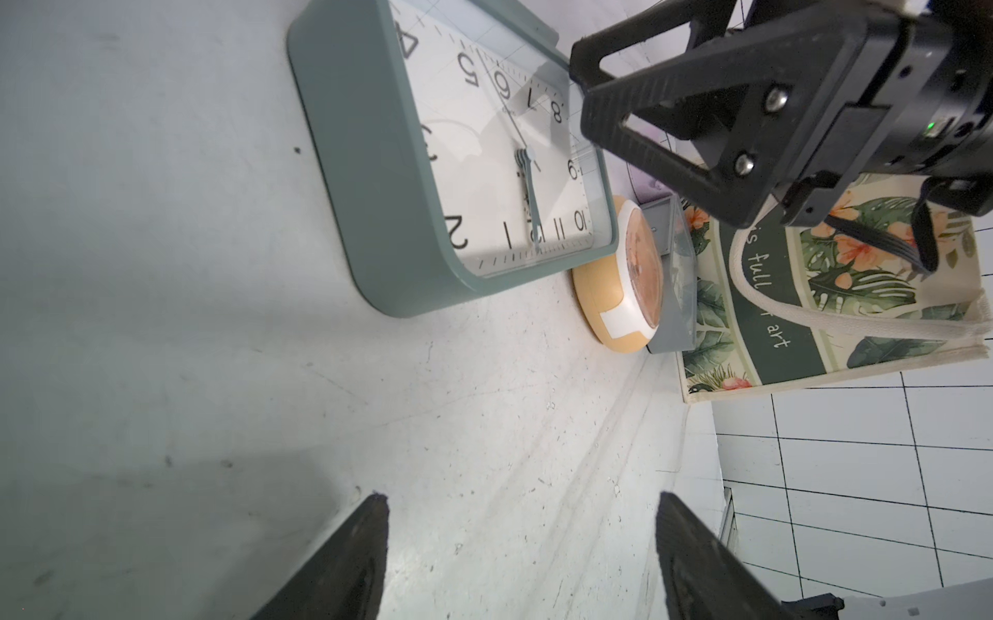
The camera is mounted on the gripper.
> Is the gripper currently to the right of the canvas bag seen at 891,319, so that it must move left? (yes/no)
No
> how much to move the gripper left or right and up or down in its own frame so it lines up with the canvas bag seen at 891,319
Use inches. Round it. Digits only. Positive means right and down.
[13, 2]
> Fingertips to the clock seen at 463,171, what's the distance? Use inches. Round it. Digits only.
4
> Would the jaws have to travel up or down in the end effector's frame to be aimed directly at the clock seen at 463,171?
up
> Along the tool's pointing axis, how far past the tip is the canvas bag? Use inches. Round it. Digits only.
8
